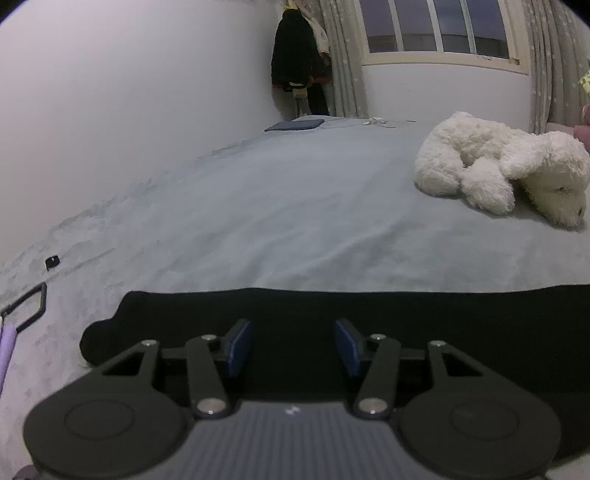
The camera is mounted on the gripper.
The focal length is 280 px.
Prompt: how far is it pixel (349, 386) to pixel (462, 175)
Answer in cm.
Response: 30.6 centimeters.

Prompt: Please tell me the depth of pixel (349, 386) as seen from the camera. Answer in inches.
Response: 4.9 inches.

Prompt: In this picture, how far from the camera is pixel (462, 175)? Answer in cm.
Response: 29.3 centimeters.

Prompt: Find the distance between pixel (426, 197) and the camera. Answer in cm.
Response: 31.5 centimeters.

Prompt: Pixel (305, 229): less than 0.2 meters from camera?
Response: Nope.

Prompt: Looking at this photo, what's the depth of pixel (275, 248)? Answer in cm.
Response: 26.0 centimeters.

